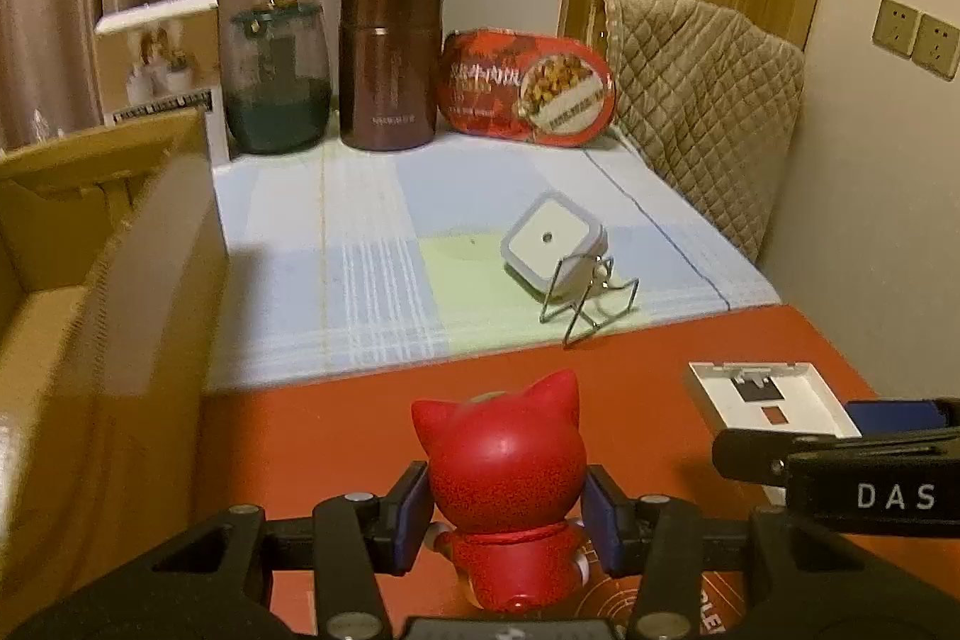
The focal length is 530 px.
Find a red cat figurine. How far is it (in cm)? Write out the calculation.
Location: (506, 458)
Endpoints: (439, 508), (582, 485)
Span in pixels = sqrt((582 - 439)**2 + (508 - 485)**2) = 145 px
True span ~ 3.8 cm
Distance from the camera = focal length * true span / span in pixels = 530 * 3.8 / 145 = 13.9 cm
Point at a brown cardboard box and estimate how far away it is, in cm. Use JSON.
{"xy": [96, 384], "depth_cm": 13.9}
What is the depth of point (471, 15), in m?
0.92
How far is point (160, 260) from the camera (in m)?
0.21
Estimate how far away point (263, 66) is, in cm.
44.3
